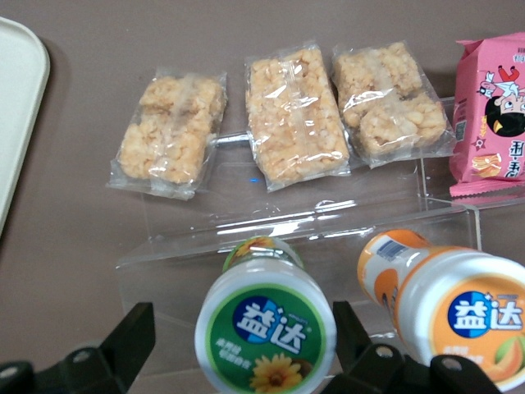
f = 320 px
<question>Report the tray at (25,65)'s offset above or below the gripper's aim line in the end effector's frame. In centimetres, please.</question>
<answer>15.4 centimeters up</answer>
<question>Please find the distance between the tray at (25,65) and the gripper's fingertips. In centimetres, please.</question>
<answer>about 29.5 centimeters</answer>
